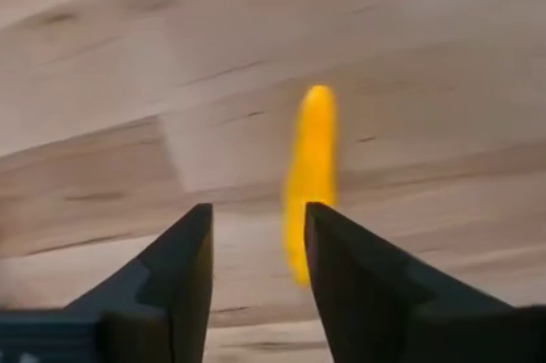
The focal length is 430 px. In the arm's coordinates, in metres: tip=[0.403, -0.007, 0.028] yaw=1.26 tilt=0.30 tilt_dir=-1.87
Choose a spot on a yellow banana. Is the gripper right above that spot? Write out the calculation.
Yellow banana: pixel (309, 178)
Where the gripper would land: (287, 171)
Offset right in the picture ≈ 0.007 m
Offset up in the picture ≈ 0.000 m
Picture right, in the arm's axes = (cos(yaw), sin(yaw)) = (cos(1.26), sin(1.26)) = (0.306, 0.952)
Picture up, in the arm's axes = (-sin(yaw), cos(yaw)) = (-0.952, 0.306)
Move = offset right · picture right + offset up · picture up = 0.007 · (0.306, 0.952) + 0.000 · (-0.952, 0.306) = (0.002, 0.007) m
Goal = tip + move = (0.403, -0.007) + (0.002, 0.007) = (0.405, 0.000) m
Length of the move = √(0.002² + 0.007²) = 0.007 m
Lined up (within 0.02 m)? 0.007 < 0.02, so yes
